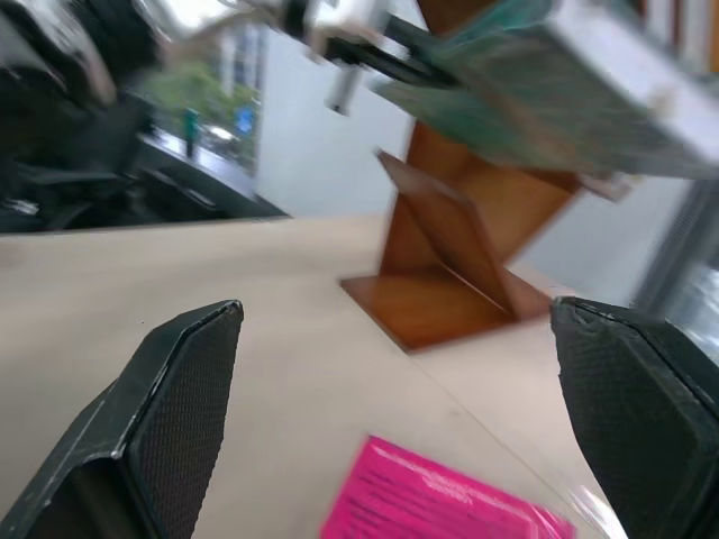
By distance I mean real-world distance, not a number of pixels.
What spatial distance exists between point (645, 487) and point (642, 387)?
15mm

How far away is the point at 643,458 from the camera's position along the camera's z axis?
0.07m

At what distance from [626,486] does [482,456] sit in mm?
311

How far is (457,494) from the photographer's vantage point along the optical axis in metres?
0.30

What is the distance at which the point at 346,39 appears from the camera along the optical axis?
0.28m

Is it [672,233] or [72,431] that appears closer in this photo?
[72,431]

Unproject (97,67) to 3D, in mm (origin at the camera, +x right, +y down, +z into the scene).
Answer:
(-154, -122, 263)

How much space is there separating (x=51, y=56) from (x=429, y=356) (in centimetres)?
39.6

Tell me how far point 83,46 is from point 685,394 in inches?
12.46

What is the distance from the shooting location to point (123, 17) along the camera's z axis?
261 mm

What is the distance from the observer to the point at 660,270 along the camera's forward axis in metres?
0.76

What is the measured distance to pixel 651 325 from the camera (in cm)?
7.4

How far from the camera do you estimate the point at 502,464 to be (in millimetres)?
350

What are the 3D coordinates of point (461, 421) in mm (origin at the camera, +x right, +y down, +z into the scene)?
(94, 133, 388)

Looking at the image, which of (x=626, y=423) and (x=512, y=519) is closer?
(x=626, y=423)

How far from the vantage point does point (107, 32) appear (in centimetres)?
26.0

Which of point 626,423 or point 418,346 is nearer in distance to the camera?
point 626,423

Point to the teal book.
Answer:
(538, 73)
